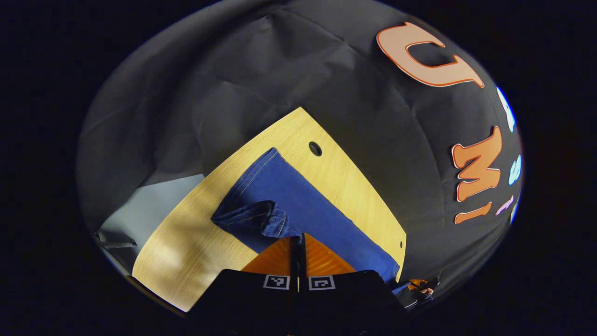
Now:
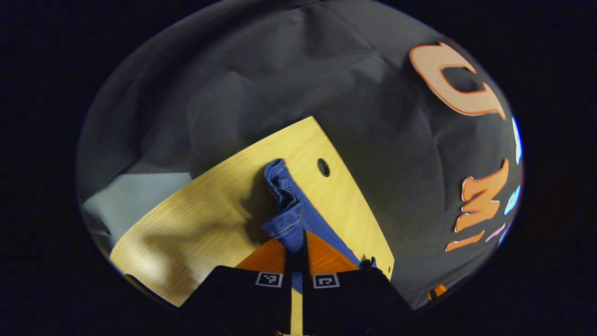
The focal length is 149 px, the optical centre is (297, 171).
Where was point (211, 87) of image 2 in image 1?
[207, 94]
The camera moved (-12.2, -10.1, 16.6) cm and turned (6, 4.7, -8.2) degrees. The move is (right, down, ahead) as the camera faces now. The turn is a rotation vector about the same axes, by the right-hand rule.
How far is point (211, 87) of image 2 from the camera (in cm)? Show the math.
In image 1: (207, 94)
Lens distortion: too large to triangulate
Depth ≈ 29.8 cm
